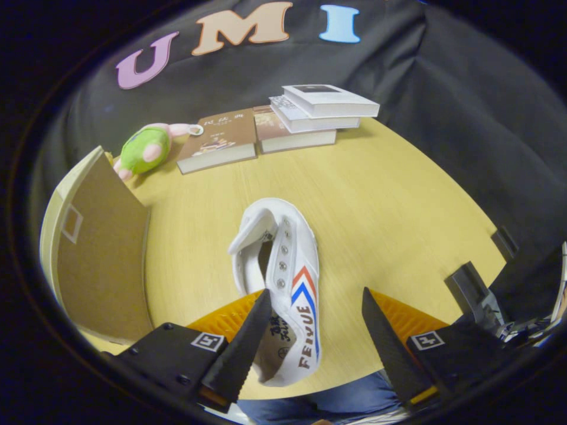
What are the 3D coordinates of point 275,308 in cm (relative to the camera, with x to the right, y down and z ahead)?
(-1.0, 9.0, 14.3)

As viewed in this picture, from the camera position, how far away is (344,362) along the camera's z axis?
0.141 meters

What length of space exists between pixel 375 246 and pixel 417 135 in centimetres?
70.6

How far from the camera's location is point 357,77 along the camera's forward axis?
53.1 cm

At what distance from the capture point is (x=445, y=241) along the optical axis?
0.733 feet

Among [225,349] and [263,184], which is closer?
[225,349]

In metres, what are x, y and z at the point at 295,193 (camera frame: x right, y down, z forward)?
(0.017, -0.033, 0.302)

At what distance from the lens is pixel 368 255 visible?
0.748 feet

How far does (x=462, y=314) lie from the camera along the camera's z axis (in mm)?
138

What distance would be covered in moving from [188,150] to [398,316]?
444 millimetres

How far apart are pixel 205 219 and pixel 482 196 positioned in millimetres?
822

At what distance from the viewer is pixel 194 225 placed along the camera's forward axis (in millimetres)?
275

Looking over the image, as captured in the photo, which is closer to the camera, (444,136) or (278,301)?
(278,301)

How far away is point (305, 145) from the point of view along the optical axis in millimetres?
375

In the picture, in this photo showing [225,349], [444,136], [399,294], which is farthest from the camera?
[444,136]

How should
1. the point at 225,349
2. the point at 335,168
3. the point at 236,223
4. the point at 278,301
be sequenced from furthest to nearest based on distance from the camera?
the point at 335,168 > the point at 236,223 > the point at 278,301 > the point at 225,349

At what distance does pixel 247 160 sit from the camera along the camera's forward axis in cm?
36.7

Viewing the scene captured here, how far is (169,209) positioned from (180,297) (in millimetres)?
171

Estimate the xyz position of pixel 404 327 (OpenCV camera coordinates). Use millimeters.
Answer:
(62, 73, 71)

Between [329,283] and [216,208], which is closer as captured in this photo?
[329,283]

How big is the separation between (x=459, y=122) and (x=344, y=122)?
51.8cm

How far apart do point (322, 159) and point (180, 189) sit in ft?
0.916

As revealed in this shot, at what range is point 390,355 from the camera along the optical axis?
6.1cm
